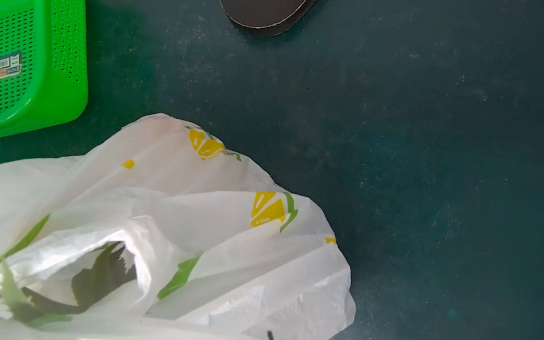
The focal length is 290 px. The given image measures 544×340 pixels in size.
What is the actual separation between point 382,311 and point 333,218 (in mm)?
102

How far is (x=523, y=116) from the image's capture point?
29.5 cm

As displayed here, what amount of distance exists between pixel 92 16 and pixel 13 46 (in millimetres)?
150

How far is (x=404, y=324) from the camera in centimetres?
28.5

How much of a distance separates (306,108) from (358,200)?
116mm

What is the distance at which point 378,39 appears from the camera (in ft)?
1.124

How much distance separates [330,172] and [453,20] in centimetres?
19.9

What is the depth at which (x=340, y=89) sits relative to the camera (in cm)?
34.3

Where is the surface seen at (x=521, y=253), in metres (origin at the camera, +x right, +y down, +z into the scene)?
(0.240, 0.076, 0.274)

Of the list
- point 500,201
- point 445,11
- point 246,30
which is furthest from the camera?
point 246,30

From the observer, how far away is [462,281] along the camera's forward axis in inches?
11.04

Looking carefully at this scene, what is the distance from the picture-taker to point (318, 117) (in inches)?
13.49

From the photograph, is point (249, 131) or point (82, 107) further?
point (82, 107)

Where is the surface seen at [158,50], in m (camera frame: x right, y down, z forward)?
(-0.156, -0.152, 0.413)

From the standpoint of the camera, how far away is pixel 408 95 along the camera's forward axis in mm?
324

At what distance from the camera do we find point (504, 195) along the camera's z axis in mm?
286

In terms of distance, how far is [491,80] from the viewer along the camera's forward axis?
30.8 centimetres

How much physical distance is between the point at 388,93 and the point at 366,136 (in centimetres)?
5.0

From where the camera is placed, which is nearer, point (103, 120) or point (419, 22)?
point (419, 22)

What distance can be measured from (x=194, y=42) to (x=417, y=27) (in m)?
0.273

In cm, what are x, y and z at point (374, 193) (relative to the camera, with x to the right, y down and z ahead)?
(11.2, 2.5, 31.4)

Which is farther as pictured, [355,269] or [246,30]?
[246,30]

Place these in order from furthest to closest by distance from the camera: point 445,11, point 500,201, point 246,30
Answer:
1. point 246,30
2. point 445,11
3. point 500,201
